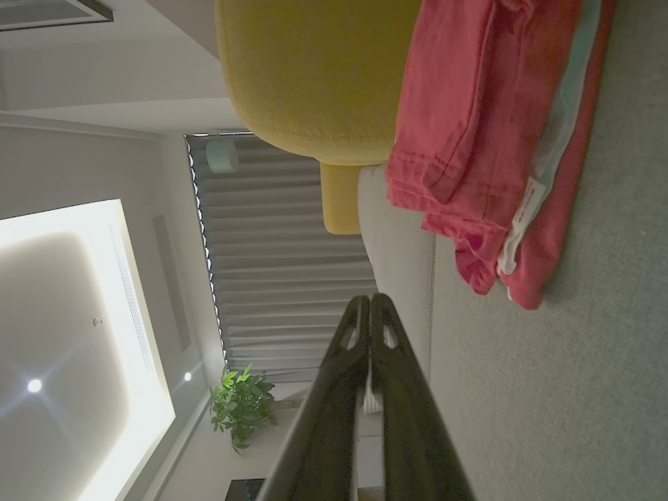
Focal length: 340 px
In terms of distance to the camera, which is greater: the white label located at (525, 205) or point (205, 294)?
point (205, 294)
What's the camera depth reading for point (465, 229) in inches?
9.7 inches
Taking point (343, 131) as the reference, how far behind it is point (294, 284) in depth in inches?
143.7 inches
